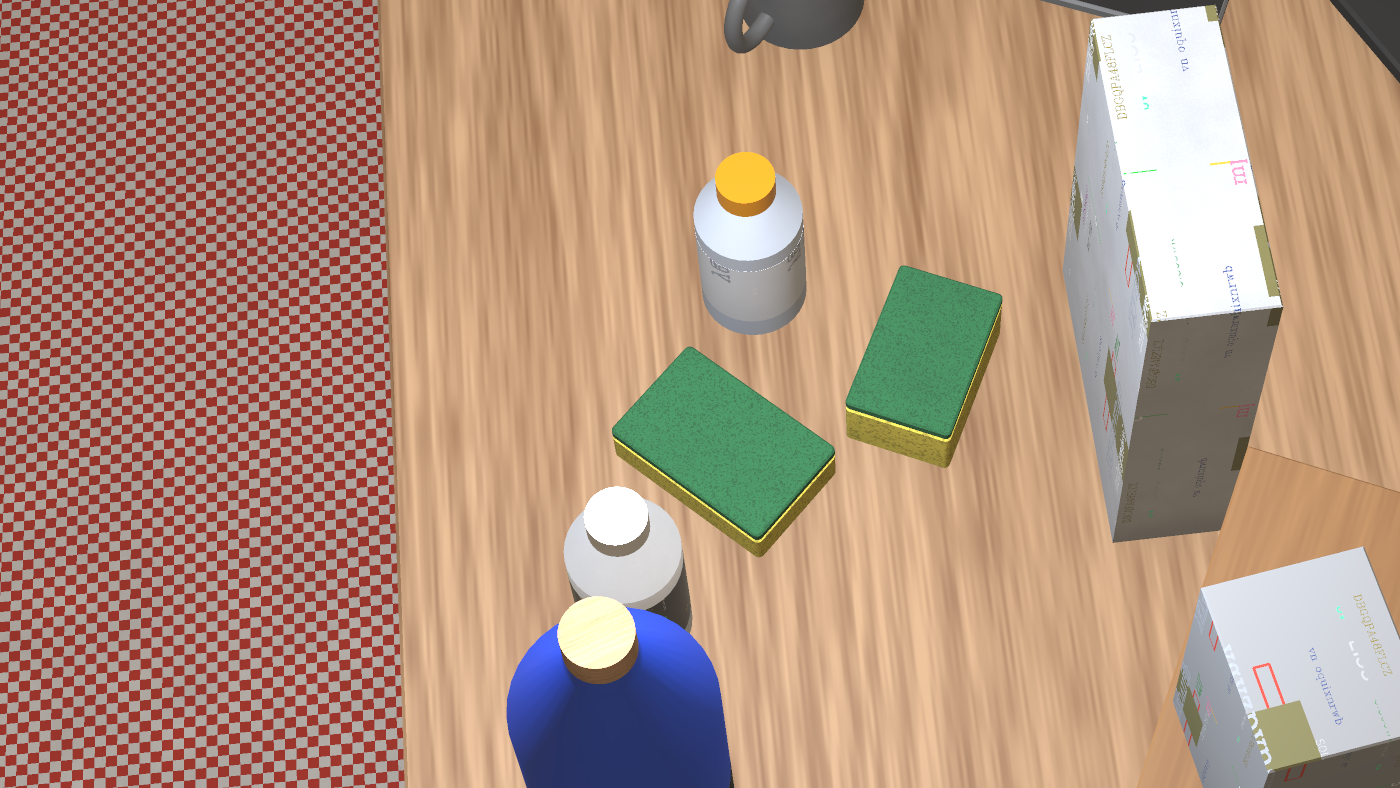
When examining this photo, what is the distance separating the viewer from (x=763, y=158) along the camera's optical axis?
1415 mm

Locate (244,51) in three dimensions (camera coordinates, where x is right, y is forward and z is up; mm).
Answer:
(-431, 2692, 324)

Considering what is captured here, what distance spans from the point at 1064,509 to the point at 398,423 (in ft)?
1.141

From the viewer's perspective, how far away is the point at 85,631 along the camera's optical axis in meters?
2.425

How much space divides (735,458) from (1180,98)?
0.991 feet

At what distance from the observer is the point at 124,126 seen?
8.730 ft

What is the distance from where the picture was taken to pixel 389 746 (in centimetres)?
236.1

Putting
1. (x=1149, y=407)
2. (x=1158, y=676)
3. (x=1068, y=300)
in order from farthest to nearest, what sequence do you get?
(x=1068, y=300)
(x=1158, y=676)
(x=1149, y=407)

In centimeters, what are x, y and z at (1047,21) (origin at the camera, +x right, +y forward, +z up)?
(19.3, 157.8, 20.7)

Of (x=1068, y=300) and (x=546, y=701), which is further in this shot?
(x=1068, y=300)

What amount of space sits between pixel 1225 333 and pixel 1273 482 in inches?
2.71

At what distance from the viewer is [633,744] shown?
1120 mm

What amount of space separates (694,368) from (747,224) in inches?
3.39

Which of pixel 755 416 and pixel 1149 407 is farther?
pixel 755 416

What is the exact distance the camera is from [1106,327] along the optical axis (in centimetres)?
136.3

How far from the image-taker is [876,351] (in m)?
1.444

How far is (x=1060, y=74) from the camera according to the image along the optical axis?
156.1 cm

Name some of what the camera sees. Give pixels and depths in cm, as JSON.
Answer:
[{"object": "sponge", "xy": [923, 366], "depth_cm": 143.8}]
